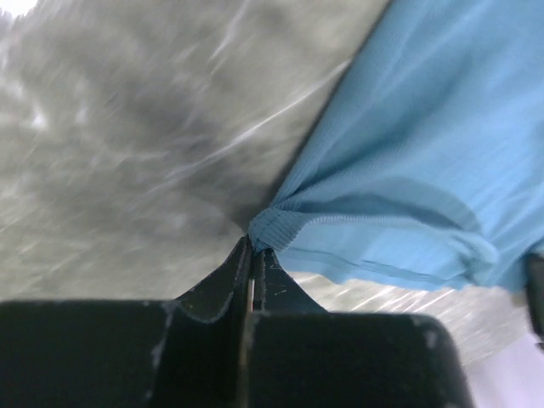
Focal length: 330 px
1. what depth is point <342, 344> at
I need it in mm. No need to be exact.
32
2. Please estimate how far point <432, 178> lies from point <77, 209>. I need it in mm. No need to be exact.
185
3. Estimate the distance from the camera to point <51, 261>. I need it in mm. No need to be exact.
137
4. depth of point <432, 178>
I need it in mm. No need to be exact.
197
5. Report the depth value at point <77, 209>. I need it in mm. No need to be exact.
126
6. Report the depth value at point <519, 373>. I need it in mm. No need to be exact.
653
7. Point <519, 373> from point <342, 344>, distance? I need it in mm. No need to be exact.
852
